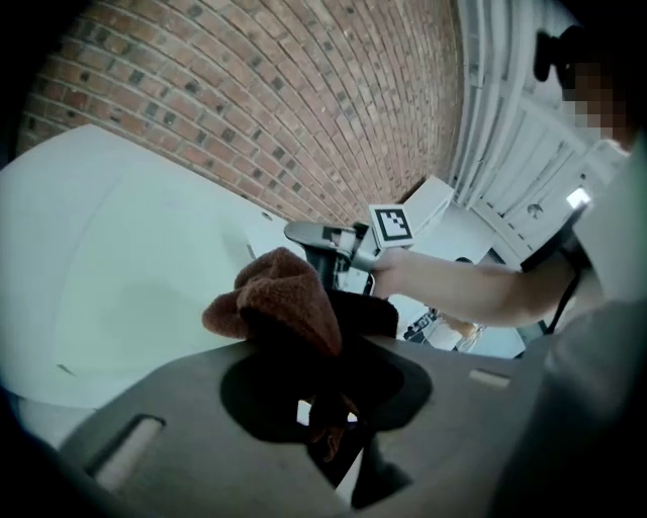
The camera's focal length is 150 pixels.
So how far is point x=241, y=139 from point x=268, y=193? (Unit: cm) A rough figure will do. 26
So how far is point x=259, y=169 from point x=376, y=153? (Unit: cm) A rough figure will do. 68
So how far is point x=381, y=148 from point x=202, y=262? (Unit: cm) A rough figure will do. 102
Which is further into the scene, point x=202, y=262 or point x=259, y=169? point x=259, y=169
